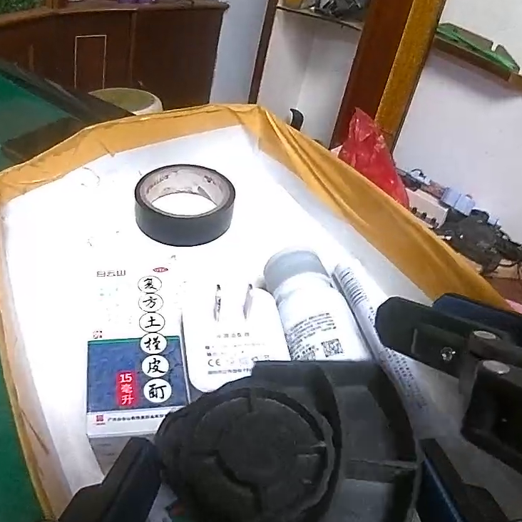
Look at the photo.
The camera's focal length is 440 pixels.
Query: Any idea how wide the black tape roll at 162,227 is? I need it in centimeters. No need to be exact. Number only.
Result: 5
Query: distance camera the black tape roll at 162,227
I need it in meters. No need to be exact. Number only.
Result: 0.22
